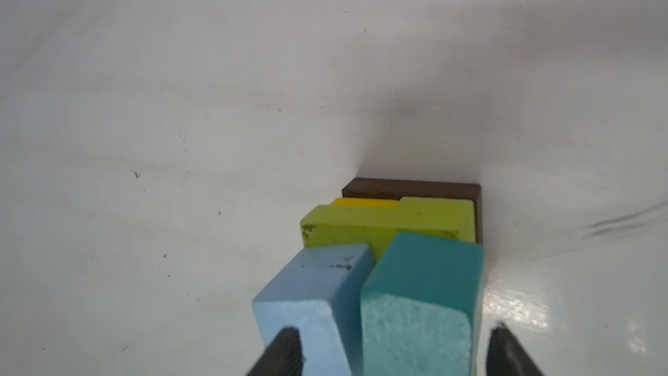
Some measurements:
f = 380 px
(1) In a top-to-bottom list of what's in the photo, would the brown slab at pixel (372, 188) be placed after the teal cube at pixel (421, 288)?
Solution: no
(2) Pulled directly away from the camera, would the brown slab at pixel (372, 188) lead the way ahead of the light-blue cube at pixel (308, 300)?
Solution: yes
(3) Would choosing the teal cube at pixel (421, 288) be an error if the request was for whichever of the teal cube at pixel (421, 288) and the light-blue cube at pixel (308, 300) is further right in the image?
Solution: no
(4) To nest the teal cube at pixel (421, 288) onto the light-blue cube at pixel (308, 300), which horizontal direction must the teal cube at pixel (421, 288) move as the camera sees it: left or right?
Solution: left
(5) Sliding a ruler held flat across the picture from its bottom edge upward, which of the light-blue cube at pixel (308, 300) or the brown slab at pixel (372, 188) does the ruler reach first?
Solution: the light-blue cube
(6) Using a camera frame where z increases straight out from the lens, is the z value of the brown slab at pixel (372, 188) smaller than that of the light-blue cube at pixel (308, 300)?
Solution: no
